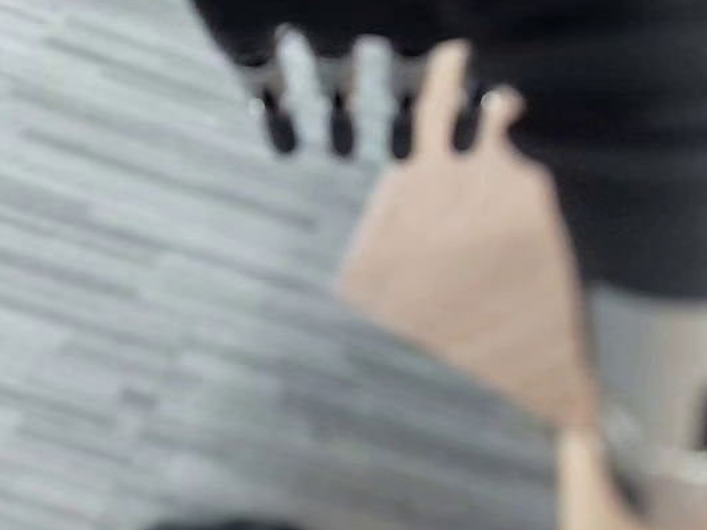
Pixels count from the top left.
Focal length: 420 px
- Determine the distance from the surface at (630, 263) to the surface at (429, 35).
[A] 6.1 cm
[B] 8.9 cm
- A
- I need to know: is the surface at (554, 183) over 4 cm from the camera?
[A] No
[B] Yes
- B
- Compute the depth of the surface at (682, 184) in camera coordinates.
[A] 6.2 cm
[B] 14.4 cm
[C] 4.1 cm
[D] 9.4 cm
- A
- Need to know how much deeper the surface at (677, 522) is than the surface at (224, 12).
[A] 11.6 cm
[B] 2.6 cm
[C] 5.5 cm
[D] 24.7 cm
- C
- What distance is the surface at (429, 35) from the camera at?
[A] 2.9 cm
[B] 8.8 cm
[C] 5.0 cm
- B
- Can you tell me which is farther away, the surface at (670, 437) or the surface at (630, 263)?
[A] the surface at (670, 437)
[B] the surface at (630, 263)
- A
- Please determine how far apart the surface at (682, 184) and the surface at (670, 437) are.
[A] 8.5 cm
[B] 5.6 cm
- A
- How far apart, point to point, are the surface at (554, 183) and the surface at (677, 522)?
[A] 15.8 cm
[B] 7.5 cm
- A
